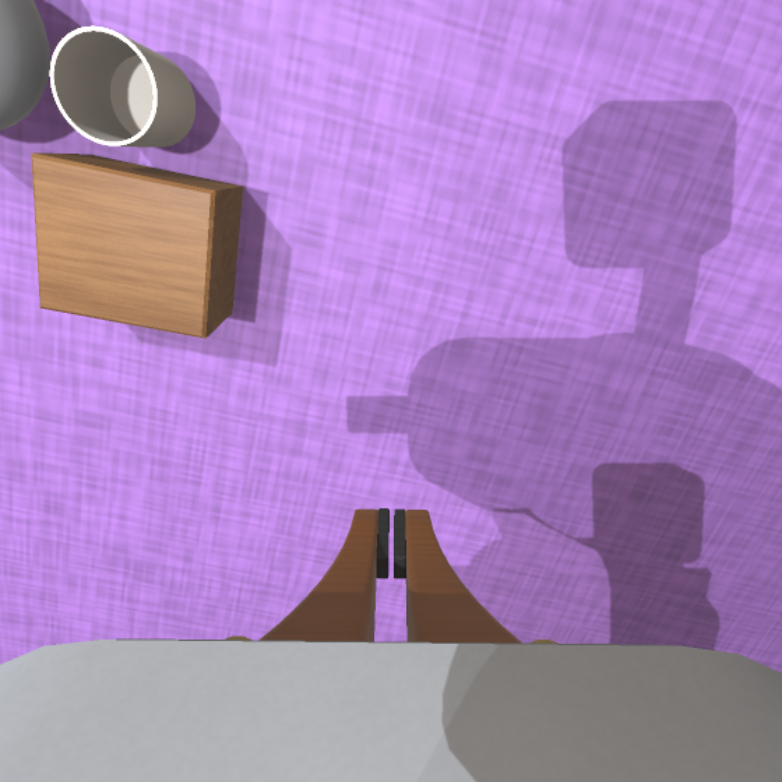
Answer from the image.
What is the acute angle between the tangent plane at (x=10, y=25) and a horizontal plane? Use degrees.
75 deg
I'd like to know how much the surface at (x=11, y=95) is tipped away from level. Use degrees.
78 deg
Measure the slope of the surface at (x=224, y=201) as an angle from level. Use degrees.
90 deg
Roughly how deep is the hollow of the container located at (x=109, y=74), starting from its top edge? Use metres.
0.033 metres
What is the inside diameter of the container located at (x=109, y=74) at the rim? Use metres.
0.028 metres
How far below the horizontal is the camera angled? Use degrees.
67 deg
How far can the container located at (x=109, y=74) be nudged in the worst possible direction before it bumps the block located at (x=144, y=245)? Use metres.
0.007 metres
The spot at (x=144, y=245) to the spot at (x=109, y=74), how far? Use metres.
0.063 metres
